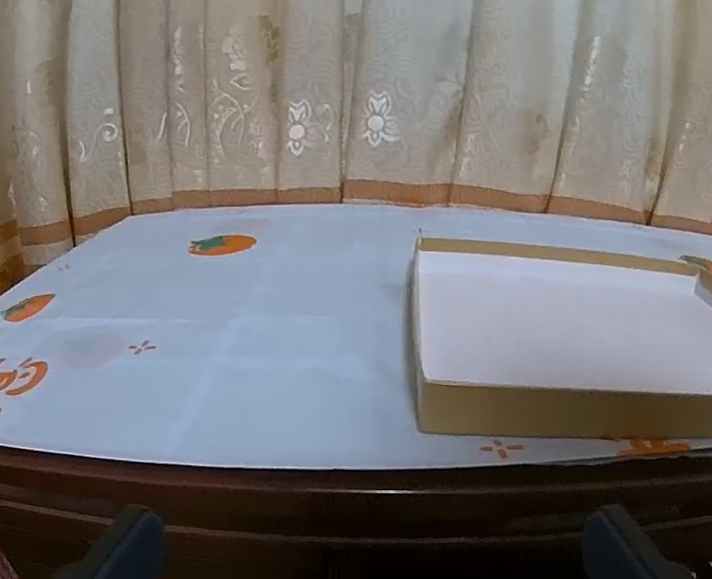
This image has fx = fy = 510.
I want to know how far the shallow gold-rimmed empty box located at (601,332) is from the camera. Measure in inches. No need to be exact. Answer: The camera is 14 in from the shallow gold-rimmed empty box located at (601,332).
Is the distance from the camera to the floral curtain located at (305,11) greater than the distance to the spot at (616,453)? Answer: Yes
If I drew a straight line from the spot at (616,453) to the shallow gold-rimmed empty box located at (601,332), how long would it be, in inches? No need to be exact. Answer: About 6 in.
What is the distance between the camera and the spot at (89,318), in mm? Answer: Estimated at 367 mm.
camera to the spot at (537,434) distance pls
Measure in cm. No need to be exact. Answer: Approximately 23 cm.
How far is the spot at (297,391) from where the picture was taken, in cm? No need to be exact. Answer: About 27 cm.
